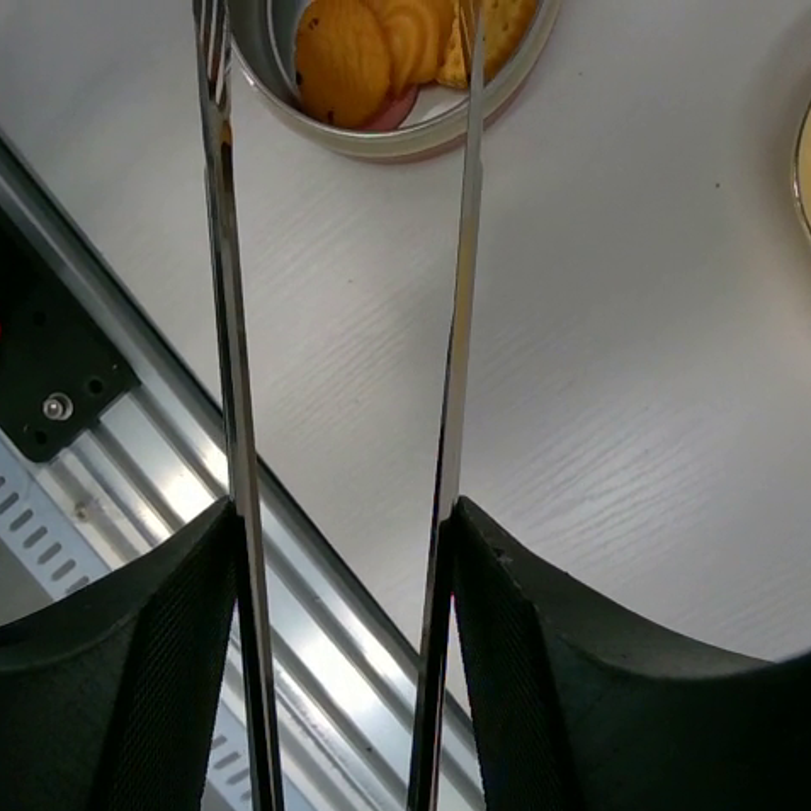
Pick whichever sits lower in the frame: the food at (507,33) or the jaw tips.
In the frame, the jaw tips appear lower than the food at (507,33).
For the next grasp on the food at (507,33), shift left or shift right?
Confirmed: right.
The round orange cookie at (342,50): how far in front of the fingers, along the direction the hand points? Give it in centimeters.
16.2 cm in the pointing direction.
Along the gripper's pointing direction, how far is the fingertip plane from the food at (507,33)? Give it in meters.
The food at (507,33) is 0.155 m ahead.
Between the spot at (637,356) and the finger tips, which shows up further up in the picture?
The spot at (637,356) is further up in the picture.
